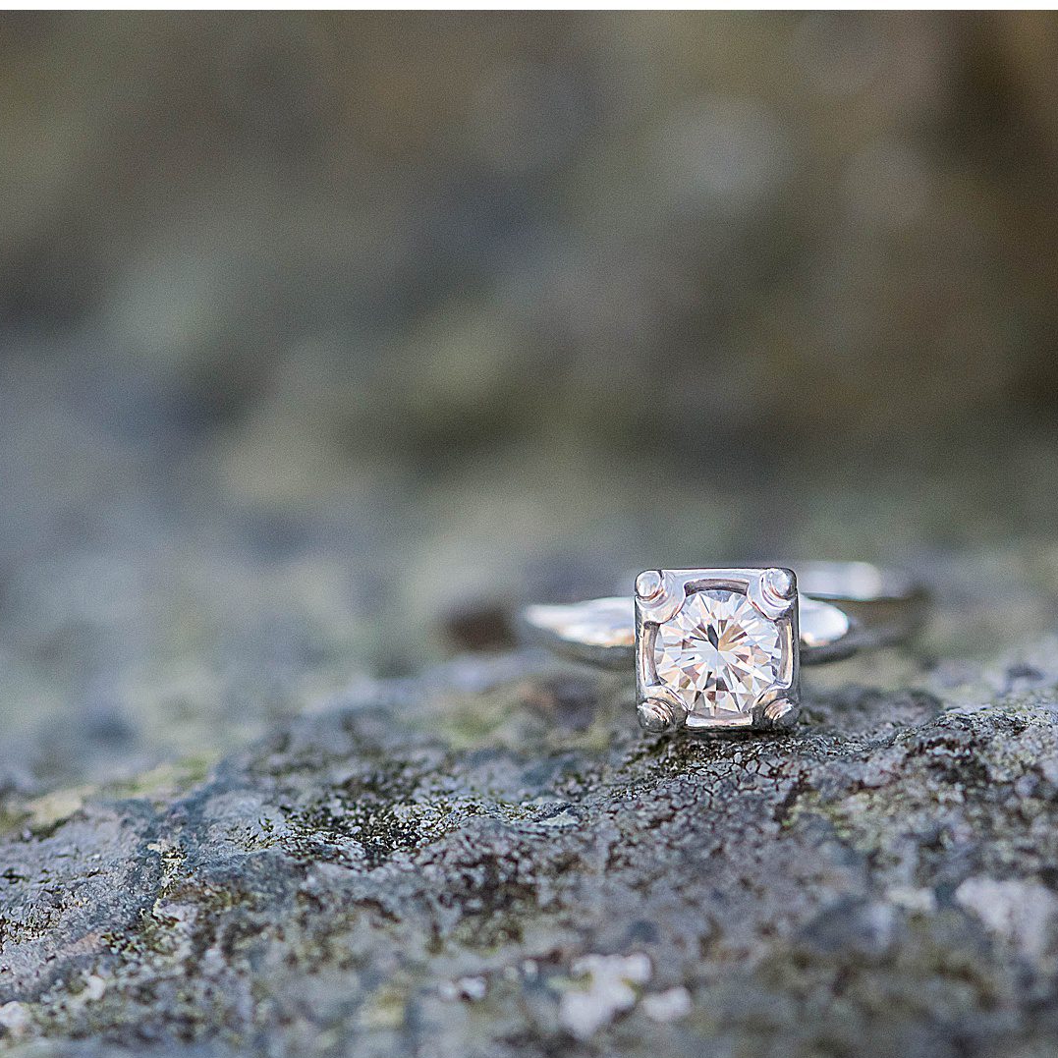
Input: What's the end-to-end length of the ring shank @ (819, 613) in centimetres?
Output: 2.0 centimeters
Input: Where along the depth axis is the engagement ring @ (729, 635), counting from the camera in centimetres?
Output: 8.7 centimeters
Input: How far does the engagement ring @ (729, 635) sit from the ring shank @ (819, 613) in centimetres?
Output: 0.8 centimeters
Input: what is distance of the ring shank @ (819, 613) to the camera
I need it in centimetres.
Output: 9.4 centimeters
